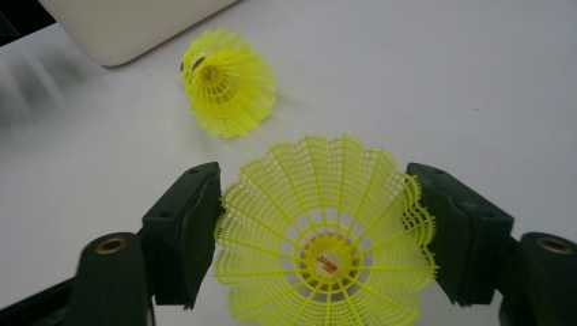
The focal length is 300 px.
what depth is the shuttlecock near <227, 72> at
Give it in millimeters. Return JSON. Answer: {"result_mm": 242}
Would you mind estimating how wide the shuttlecock near <227, 72> is in millimeters? Return JSON. Answer: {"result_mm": 63}
